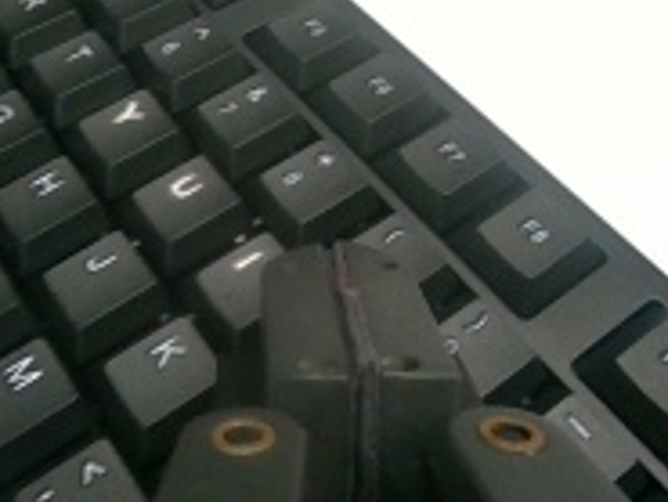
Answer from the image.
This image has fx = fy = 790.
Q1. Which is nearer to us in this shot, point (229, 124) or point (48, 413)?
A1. point (48, 413)

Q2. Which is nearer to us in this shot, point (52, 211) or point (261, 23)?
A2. point (52, 211)

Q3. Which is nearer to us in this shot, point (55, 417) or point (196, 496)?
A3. point (196, 496)

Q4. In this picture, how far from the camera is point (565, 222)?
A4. approximately 129 millimetres

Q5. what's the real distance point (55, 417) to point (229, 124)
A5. approximately 57 millimetres

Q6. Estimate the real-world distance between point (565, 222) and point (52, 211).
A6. approximately 82 millimetres

